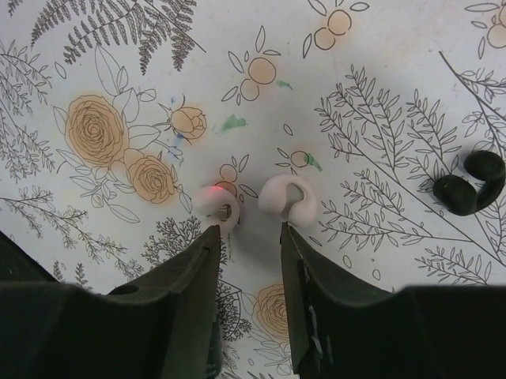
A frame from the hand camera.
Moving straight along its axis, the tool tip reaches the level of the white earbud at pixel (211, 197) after 0.6 inches.
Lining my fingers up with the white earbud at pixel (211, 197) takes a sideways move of 0.8 inches to the left.
